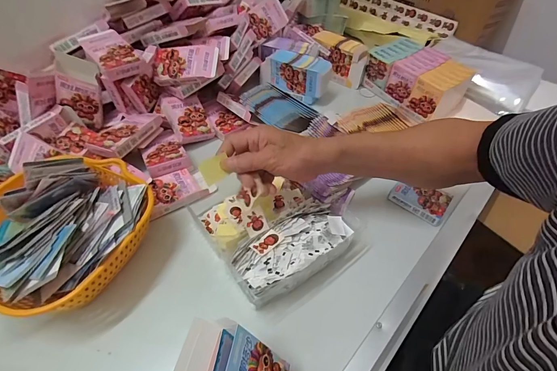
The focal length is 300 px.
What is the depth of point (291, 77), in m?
0.66
